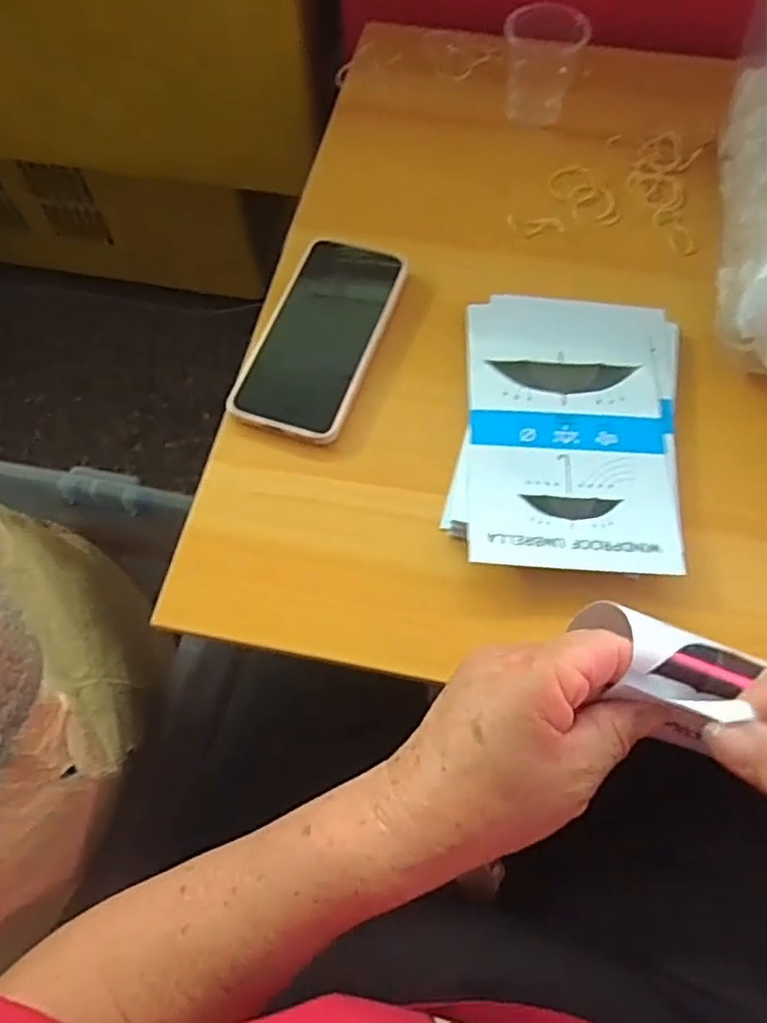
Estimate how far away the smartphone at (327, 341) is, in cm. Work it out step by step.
Opposite edges: (361, 246), (279, 431)
Real size across the view ~ 13.8 cm
Size in pixels = sqrt((361 - 279)**2 + (431 - 246)**2) = 202 px
Focal length ~ 670 px
Depth = focal length * real size / size in pixels = 670 * 13.8 / 202 = 45.8 cm
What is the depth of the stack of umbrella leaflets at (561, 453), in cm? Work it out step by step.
Opposite edges: (561, 299), (561, 570)
Real size across the view ~ 17.0 cm
Size in pixels = 570 - 299 = 271 px
Depth = focal length * real size / size in pixels = 670 * 17.0 / 271 = 42.0 cm
